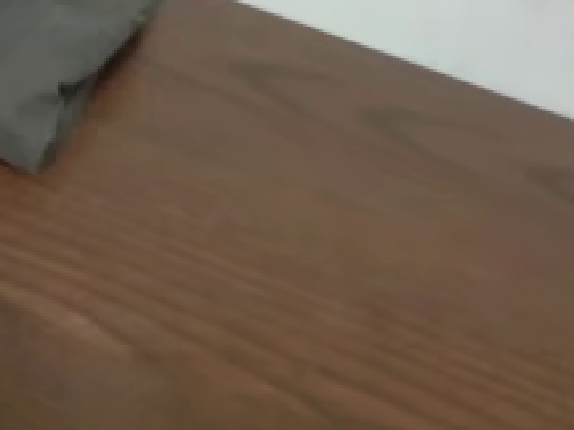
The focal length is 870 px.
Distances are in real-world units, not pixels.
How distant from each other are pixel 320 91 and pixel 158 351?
0.25m

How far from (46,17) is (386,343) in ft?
0.75

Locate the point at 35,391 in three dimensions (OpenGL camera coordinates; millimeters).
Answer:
(-86, -60, -297)

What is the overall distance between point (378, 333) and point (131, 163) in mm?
142

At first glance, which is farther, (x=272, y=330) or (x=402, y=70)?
(x=402, y=70)

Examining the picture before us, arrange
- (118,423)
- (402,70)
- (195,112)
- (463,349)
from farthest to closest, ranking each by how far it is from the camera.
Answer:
(402,70) > (195,112) > (463,349) > (118,423)

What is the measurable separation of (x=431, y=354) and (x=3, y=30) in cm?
25.1

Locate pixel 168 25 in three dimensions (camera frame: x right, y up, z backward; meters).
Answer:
(-0.075, 0.121, -0.539)

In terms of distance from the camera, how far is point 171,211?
39.6cm

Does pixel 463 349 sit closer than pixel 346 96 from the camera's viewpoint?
Yes

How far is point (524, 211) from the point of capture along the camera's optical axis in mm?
500

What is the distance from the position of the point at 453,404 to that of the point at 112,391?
5.46 inches

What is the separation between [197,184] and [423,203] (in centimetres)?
12.9

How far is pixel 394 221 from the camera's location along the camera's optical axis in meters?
0.45

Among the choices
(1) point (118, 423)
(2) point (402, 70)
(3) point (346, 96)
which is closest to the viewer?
(1) point (118, 423)

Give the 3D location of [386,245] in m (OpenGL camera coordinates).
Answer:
(0.049, -0.014, -0.430)

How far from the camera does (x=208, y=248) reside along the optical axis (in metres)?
0.39

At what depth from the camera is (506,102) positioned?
611 millimetres

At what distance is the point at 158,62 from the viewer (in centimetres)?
49.8

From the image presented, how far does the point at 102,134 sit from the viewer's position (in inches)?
16.77

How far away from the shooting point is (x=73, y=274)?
13.58 inches

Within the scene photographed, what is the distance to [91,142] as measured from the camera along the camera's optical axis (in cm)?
41.9

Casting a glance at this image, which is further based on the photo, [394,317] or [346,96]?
[346,96]
